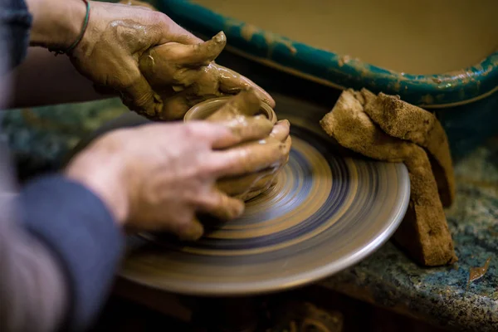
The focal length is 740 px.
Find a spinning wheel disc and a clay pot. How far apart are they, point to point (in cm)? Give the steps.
Spinning wheel disc: at (285, 229), depth ≈ 62.4 cm
Clay pot: at (247, 180), depth ≈ 57.9 cm
Gap in the image plane ≈ 5.3 cm
Depth gap = 62.4 - 57.9 = 4.5 cm
Distance = √(gap in the image plane² + depth gap²) = √(5.3² + 4.5²) = 7.0 cm
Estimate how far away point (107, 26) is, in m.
0.679
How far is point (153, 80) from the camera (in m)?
0.705
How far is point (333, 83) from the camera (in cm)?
76.4
